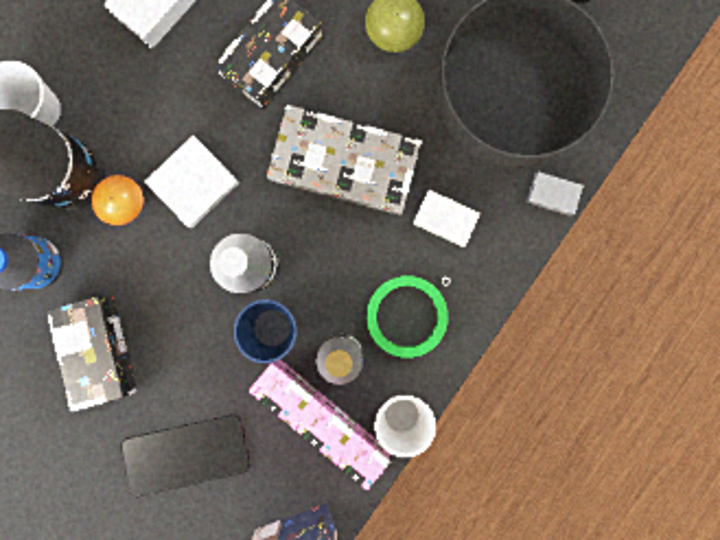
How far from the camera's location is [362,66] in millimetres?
1266

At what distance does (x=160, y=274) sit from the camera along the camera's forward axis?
1.263 m

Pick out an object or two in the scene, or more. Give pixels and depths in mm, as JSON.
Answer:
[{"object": "bottle", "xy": [244, 263], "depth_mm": 1053}]

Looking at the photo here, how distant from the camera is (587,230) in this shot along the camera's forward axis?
6.147 ft

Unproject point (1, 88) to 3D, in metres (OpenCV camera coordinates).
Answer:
(-0.432, -0.219, 1.205)

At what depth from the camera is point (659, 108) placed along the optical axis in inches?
73.87

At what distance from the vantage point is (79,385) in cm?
118.7

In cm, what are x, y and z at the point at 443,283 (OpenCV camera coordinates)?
(10.4, 1.6, 125.7)

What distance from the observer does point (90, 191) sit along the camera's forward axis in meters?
1.224

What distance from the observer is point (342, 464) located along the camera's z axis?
117.0cm

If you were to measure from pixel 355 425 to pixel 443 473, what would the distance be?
0.679m

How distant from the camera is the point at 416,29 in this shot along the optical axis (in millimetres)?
1211

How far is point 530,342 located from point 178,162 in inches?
34.41
